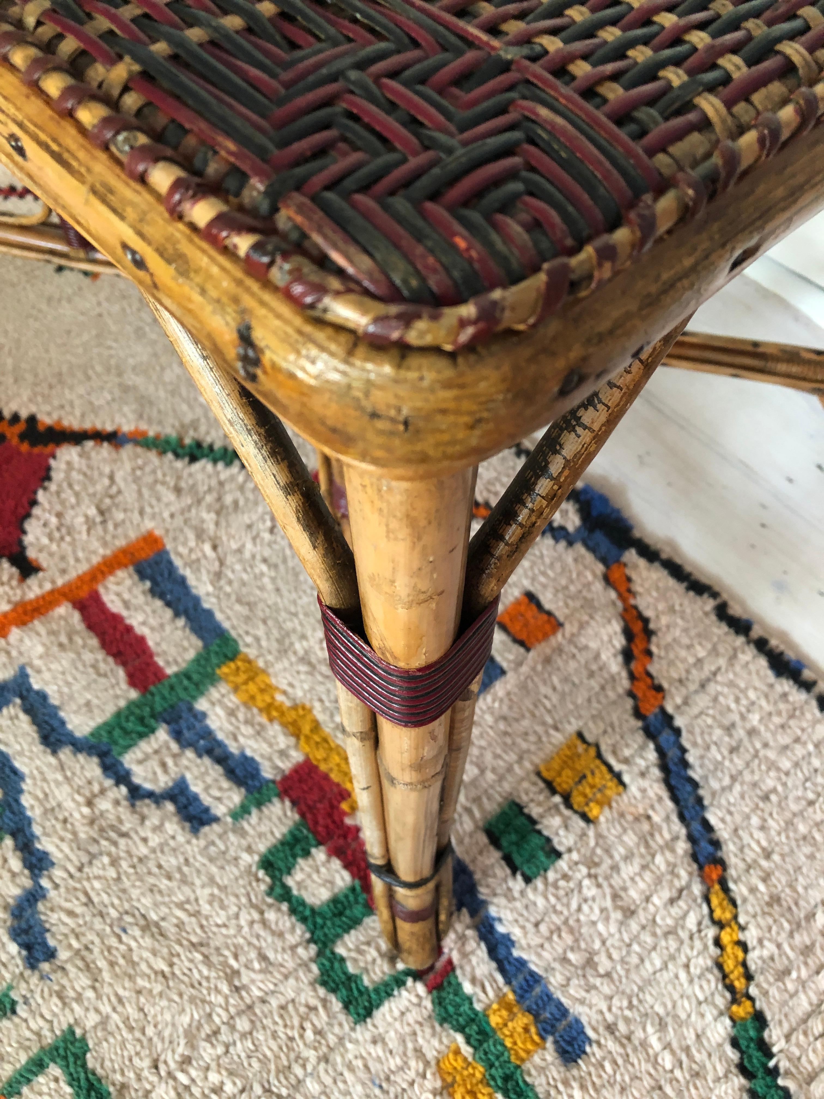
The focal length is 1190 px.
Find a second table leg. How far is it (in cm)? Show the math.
Position in the image: (412, 637)
Edges: (408, 484), (417, 967)
Size in the image = sqrt((417 - 408)**2 + (967 - 484)**2) = 483 px
True size ~ 19.7 cm
Distance from the camera = focal length * true size / size in the image = 1190 * 19.7 / 483 = 48.5 cm
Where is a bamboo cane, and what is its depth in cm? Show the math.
Position in the image: (311, 550)
Edges: (144, 295), (394, 936)
Size in the image = sqrt((394 - 144)**2 + (936 - 295)**2) = 688 px
True size ~ 30.8 cm
Distance from the camera = focal length * true size / size in the image = 1190 * 30.8 / 688 = 53.3 cm
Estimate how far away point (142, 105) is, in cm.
42.0
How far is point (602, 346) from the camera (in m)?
0.404
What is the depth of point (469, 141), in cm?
41.3
